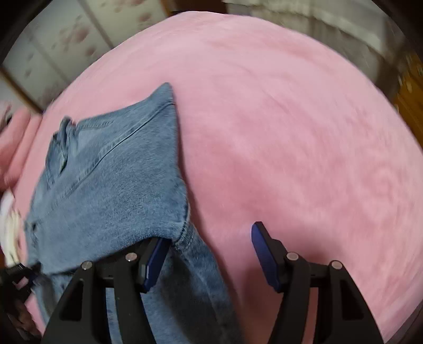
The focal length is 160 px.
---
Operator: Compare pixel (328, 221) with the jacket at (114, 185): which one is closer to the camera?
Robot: pixel (328, 221)
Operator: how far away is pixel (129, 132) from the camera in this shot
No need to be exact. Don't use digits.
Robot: one hundred ninety-three millimetres
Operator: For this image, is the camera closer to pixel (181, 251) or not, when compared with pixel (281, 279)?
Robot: no
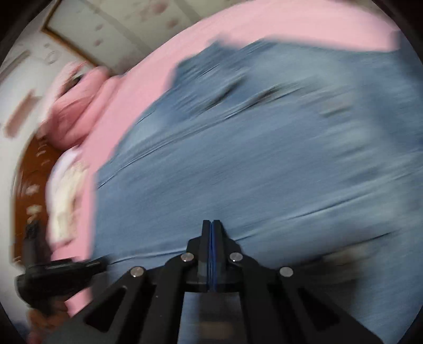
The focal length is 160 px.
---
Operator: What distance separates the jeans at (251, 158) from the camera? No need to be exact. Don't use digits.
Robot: one hundred forty-three millimetres
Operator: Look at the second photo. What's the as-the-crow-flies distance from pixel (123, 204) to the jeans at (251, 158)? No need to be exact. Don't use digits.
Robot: two hundred three millimetres
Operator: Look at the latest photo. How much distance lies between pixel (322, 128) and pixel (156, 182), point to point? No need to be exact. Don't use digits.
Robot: one hundred ninety-six millimetres
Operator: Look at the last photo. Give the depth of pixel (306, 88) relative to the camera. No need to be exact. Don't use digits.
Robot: one hundred thirty-two millimetres
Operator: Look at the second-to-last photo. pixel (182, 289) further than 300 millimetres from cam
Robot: no
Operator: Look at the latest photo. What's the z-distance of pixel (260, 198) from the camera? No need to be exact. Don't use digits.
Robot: one hundred twenty-six millimetres
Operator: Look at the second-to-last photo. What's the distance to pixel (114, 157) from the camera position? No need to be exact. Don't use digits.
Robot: one hundred eighty-three millimetres
